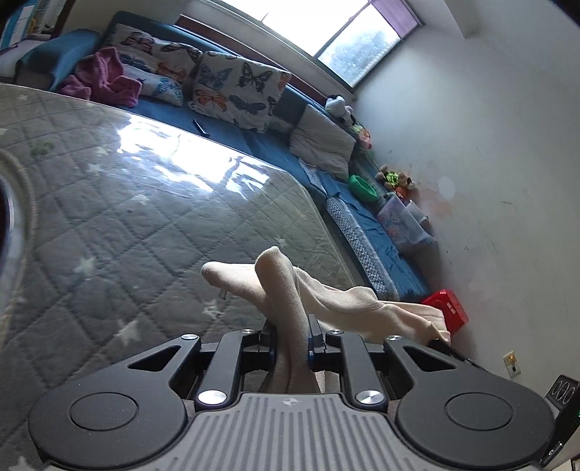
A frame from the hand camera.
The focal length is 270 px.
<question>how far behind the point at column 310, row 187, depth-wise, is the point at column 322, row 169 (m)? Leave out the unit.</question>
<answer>0.33</answer>
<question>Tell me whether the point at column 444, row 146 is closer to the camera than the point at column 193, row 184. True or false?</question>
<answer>false</answer>
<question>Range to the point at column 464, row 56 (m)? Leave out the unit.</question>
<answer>1.62</answer>
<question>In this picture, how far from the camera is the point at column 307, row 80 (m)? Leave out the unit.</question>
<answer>2.30</answer>
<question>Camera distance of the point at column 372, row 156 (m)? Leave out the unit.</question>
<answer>2.41</answer>
